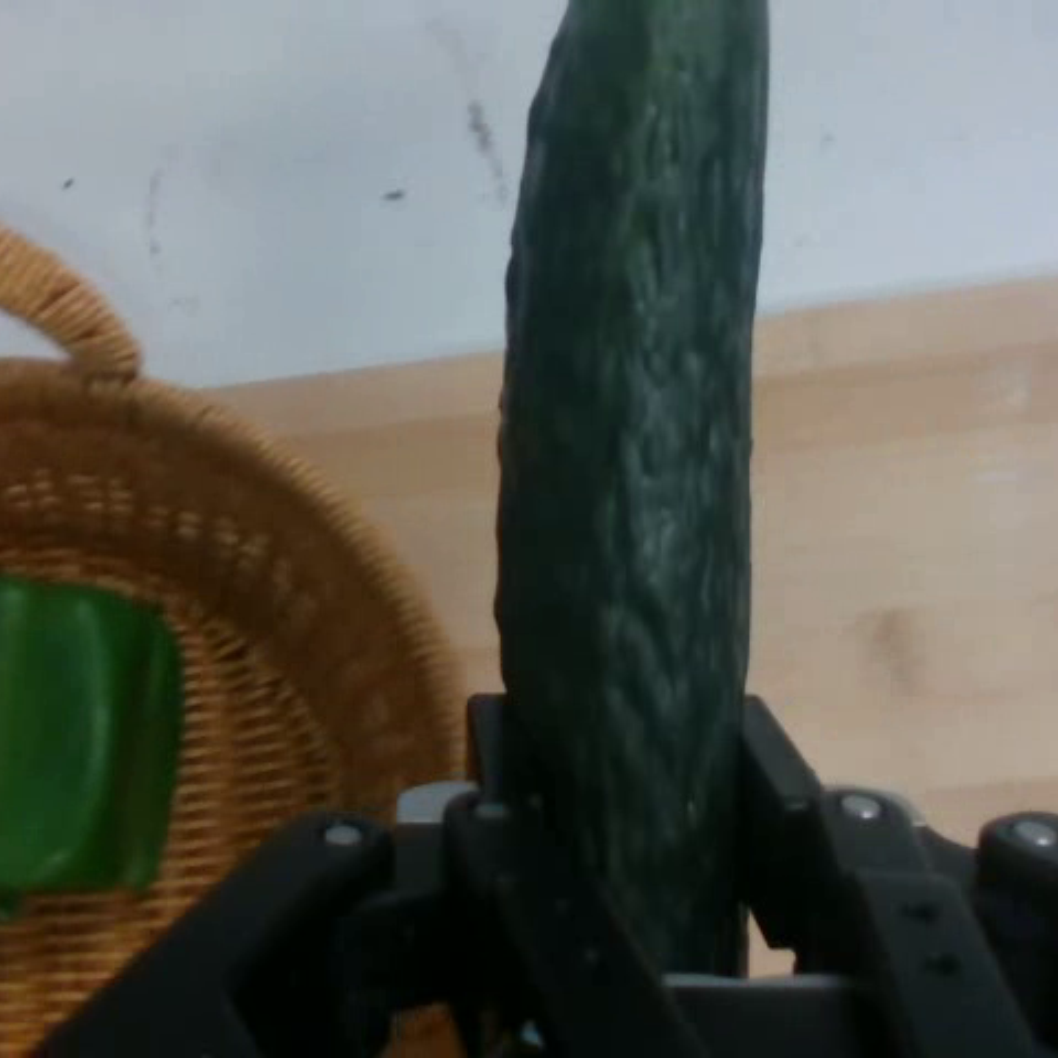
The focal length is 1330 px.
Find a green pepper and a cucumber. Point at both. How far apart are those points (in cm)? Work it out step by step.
Green pepper: pixel (31, 750), depth ≈ 31.6 cm
Cucumber: pixel (635, 505), depth ≈ 15.0 cm
Offset across the image ≈ 12.6 cm
Depth offset = 31.6 - 15.0 = 16.6 cm
Straight-line distance = √(offset across the image² + depth offset²) = √(12.6² + 16.6²) = 20.8 cm
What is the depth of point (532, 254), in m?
0.16
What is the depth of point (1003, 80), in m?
0.40
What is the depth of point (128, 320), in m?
0.43
